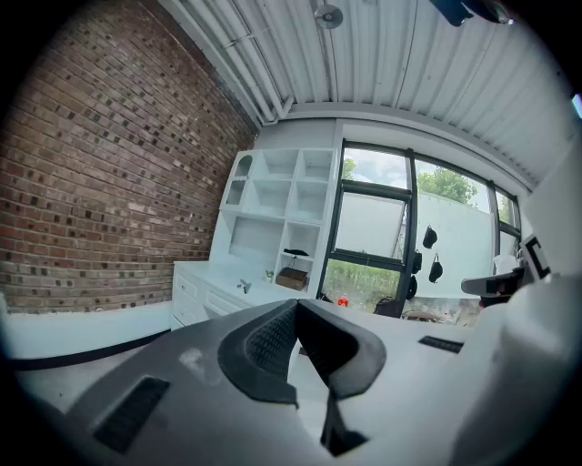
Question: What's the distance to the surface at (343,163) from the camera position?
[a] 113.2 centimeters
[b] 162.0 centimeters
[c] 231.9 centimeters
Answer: b

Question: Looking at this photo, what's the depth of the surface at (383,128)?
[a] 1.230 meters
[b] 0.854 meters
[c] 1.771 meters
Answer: a

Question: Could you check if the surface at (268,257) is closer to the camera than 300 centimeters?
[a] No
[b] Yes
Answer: b

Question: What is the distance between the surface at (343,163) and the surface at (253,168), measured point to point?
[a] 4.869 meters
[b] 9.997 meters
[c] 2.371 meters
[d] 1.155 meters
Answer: d

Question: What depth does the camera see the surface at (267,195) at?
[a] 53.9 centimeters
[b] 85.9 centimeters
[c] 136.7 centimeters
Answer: c

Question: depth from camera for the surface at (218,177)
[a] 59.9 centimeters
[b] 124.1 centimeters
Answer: b

